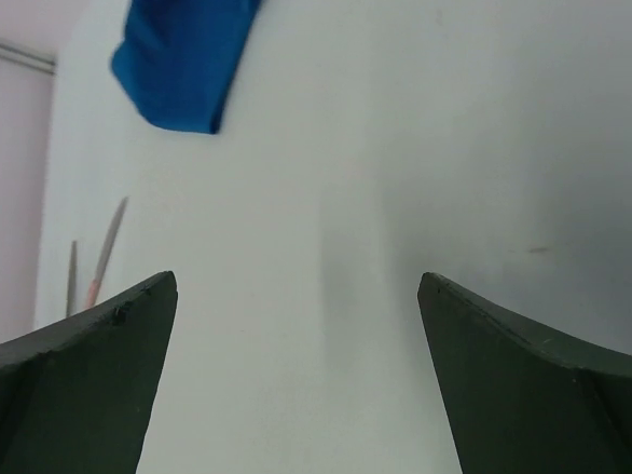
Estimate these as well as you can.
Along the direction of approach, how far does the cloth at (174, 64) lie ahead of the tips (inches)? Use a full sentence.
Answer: Along the tool axis, the cloth at (174, 64) sits beyond the tool tip by 12.4 in.
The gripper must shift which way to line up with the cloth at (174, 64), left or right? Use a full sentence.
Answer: Relative to the gripper, the cloth at (174, 64) is on the left.
